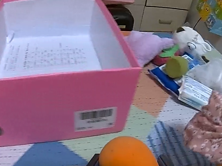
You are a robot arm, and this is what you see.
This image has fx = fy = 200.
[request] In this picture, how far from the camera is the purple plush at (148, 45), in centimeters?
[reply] 36.5 cm
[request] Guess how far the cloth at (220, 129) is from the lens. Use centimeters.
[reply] 19.6 cm
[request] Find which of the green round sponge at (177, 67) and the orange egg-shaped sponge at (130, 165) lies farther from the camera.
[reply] the green round sponge
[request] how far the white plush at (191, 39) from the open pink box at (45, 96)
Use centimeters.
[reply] 33.3 cm
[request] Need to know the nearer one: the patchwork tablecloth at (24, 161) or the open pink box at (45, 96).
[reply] the open pink box
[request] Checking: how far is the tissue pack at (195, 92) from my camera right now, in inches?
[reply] 12.4 in
